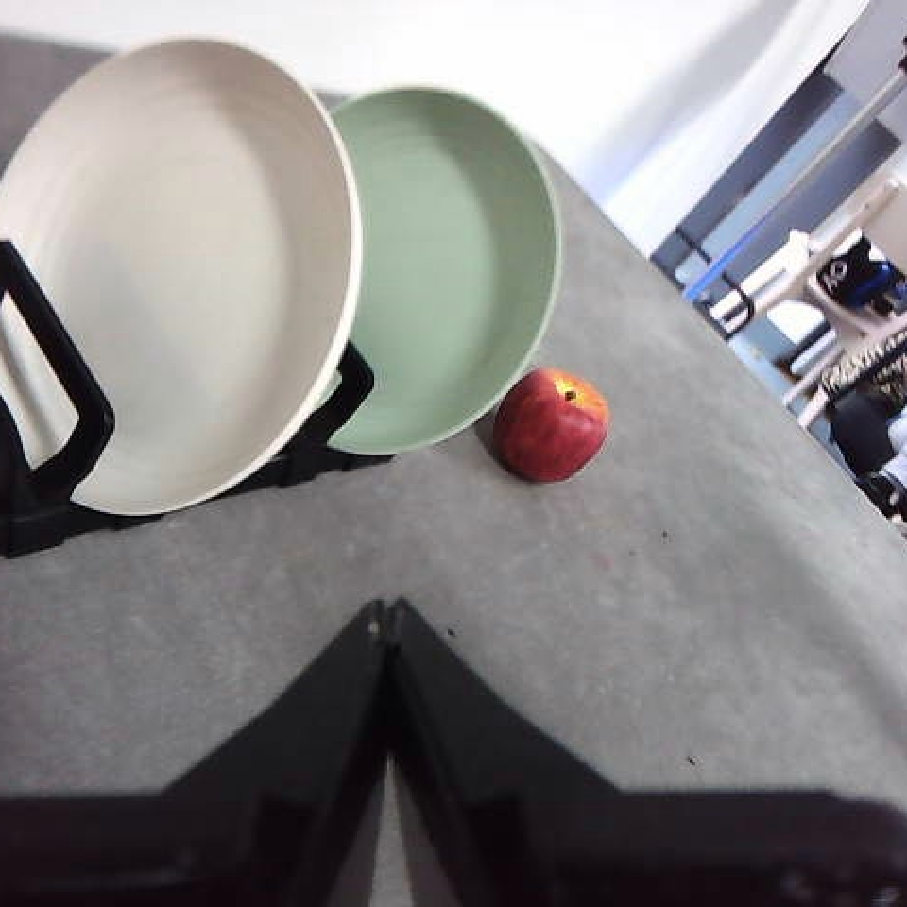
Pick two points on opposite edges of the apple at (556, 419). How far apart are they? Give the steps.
Physical size ≈ 7.9 cm
Opposite edges: (506, 470), (590, 386)
Size in the image = sqrt((590 - 506)^2 + (470 - 386)^2) = 119 px
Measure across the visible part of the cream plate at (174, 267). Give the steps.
Physical size ≈ 19.8 cm
Opposite edges: (154, 513), (191, 40)
Size in the image = sqrt((191 - 154)^2 + (513 - 40)^2) = 474 px
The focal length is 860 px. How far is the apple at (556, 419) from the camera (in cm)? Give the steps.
Depth = focal length * physical size / size in the image = 860 * 7.9 / 119 = 57.1 cm
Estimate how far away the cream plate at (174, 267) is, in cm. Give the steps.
Depth = focal length * physical size / size in the image = 860 * 19.8 / 474 = 35.9 cm
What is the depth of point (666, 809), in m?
0.056
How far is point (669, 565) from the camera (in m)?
0.613
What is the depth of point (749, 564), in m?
0.672
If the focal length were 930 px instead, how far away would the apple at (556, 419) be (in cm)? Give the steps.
Depth = focal length * physical size / size in the image = 930 * 7.9 / 119 = 61.7 cm
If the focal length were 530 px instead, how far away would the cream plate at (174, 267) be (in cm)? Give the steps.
Depth = focal length * physical size / size in the image = 530 * 19.8 / 474 = 22.1 cm
